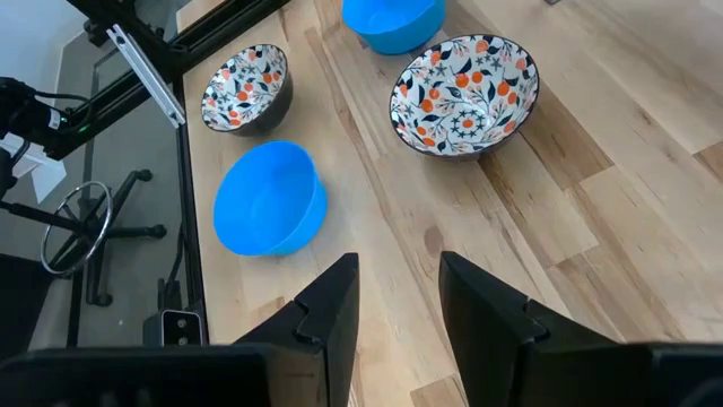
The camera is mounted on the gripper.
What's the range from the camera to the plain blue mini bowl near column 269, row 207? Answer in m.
Close to 0.405 metres.
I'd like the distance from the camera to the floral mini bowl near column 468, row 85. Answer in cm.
Approximately 34.4 centimetres.
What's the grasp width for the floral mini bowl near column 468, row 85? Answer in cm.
Roughly 12.0 centimetres.
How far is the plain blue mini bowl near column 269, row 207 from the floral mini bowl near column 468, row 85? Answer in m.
Best guess: 0.242 metres.
